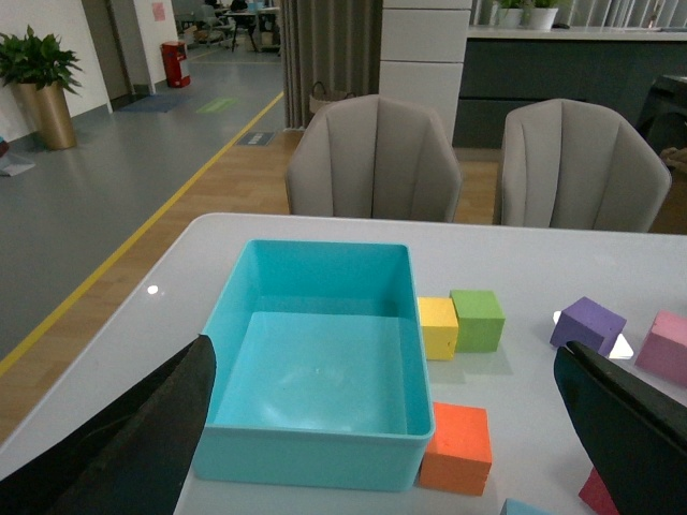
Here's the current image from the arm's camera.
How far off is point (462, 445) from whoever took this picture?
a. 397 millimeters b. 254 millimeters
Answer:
a
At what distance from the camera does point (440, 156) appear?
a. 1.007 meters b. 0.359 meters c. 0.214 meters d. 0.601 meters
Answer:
a
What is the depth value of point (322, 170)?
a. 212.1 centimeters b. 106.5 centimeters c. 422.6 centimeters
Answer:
b
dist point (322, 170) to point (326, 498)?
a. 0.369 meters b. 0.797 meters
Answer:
b
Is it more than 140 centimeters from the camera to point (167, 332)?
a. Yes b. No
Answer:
b
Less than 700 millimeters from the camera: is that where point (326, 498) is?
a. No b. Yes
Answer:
b
